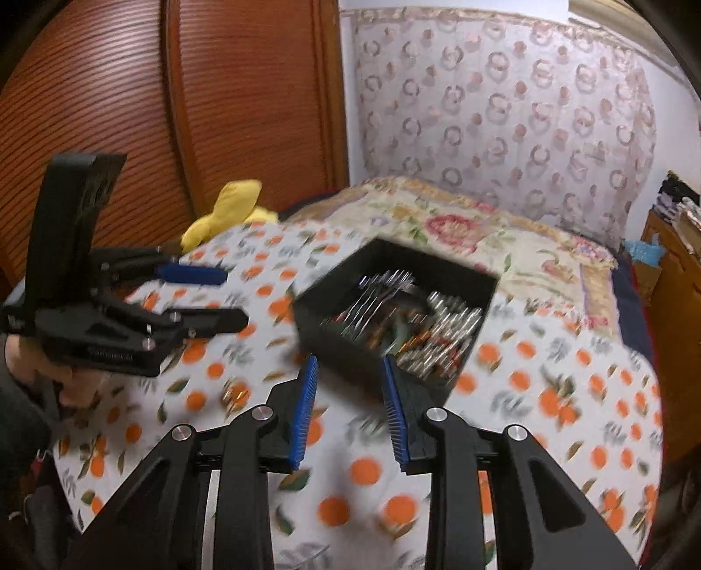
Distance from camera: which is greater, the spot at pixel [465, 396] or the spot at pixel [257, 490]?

The spot at pixel [465, 396].

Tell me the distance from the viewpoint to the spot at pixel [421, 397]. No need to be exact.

4in.

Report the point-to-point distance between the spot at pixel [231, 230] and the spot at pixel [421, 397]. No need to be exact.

18in.

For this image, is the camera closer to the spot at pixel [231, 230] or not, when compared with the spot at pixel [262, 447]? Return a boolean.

False

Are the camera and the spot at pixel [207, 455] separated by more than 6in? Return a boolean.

False

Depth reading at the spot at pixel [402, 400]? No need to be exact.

3in.

